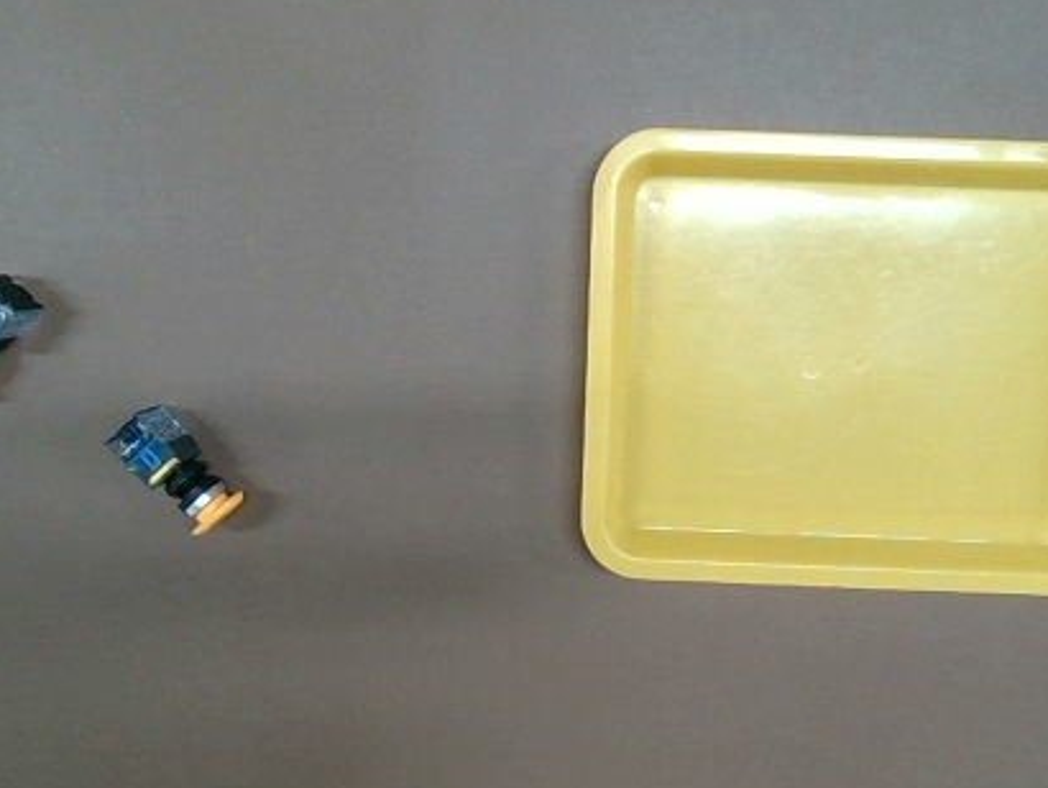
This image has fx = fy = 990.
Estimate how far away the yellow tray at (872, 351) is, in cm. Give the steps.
True size ≈ 26.4 cm
Edges: (874, 587), (890, 140)
Size in the image = √((890 - 874)² + (587 - 140)²) = 447 px
Depth = focal length · true size / size in the image = 990 · 26.4 / 447 = 58.5 cm
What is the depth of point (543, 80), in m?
0.572
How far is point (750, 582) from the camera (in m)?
0.613
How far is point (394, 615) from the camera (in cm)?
65.1
